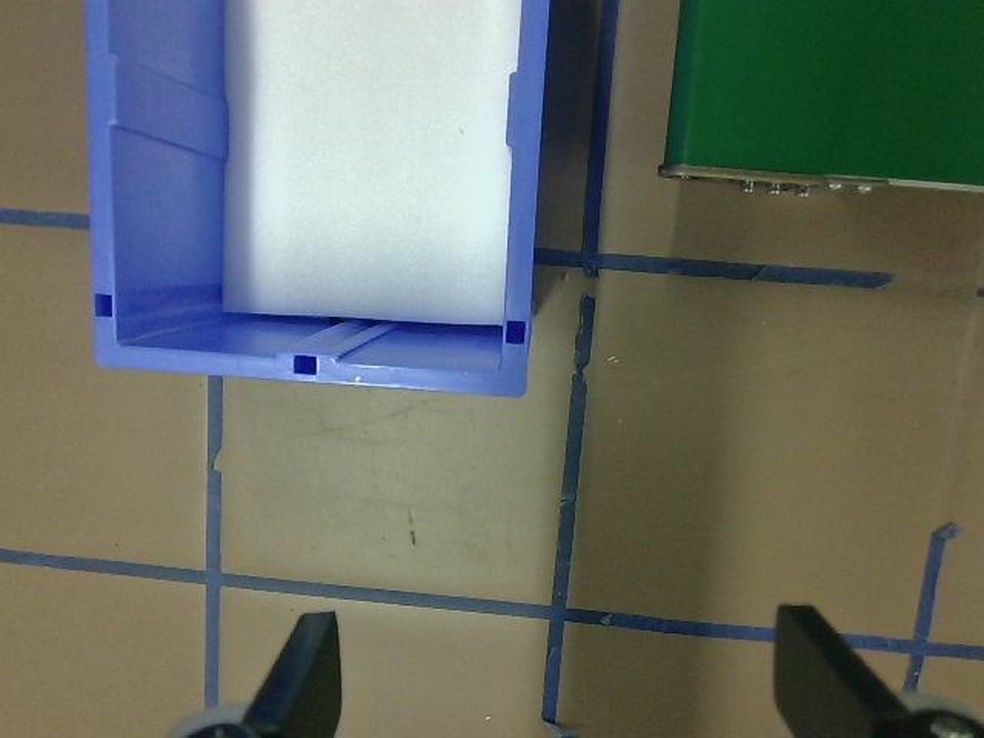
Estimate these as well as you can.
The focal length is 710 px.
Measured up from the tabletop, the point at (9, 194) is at 0 millimeters.
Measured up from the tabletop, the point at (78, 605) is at 0 millimeters.
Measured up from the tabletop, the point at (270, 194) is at 34 millimeters.
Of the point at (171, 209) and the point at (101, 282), the point at (171, 209) is lower.
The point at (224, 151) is 37 millimeters above the tabletop.
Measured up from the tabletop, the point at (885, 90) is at 67 millimeters.
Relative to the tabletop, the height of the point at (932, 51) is 67 millimeters.
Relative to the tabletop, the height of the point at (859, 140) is 68 millimeters.
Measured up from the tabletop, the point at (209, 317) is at 53 millimeters.
